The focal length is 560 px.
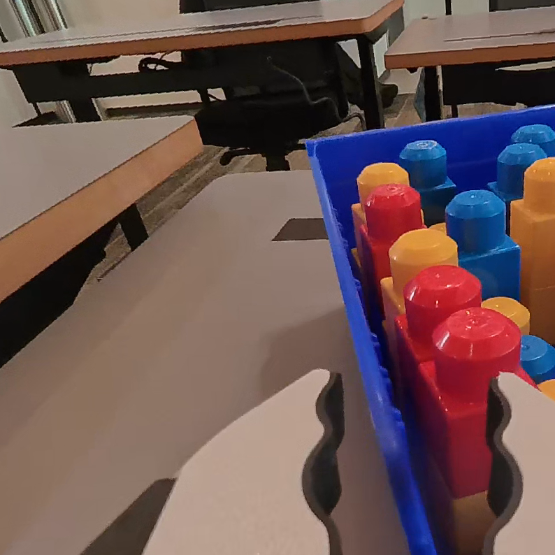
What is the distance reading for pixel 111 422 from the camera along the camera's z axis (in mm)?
331

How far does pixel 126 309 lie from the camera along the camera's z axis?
1.500ft

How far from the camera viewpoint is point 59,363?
15.94 inches

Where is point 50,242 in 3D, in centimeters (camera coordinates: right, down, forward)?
(-15.3, -1.4, 47.4)

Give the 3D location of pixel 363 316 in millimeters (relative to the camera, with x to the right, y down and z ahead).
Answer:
(28, 14, 185)

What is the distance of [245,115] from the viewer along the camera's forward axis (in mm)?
2346

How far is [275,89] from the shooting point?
2.381m

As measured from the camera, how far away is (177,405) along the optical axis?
332 millimetres

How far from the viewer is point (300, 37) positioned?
1734 millimetres

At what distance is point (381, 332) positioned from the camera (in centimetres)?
28.5

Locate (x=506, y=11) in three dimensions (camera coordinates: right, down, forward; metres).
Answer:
(0.819, -0.899, 2.113)

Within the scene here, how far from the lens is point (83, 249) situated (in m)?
0.570
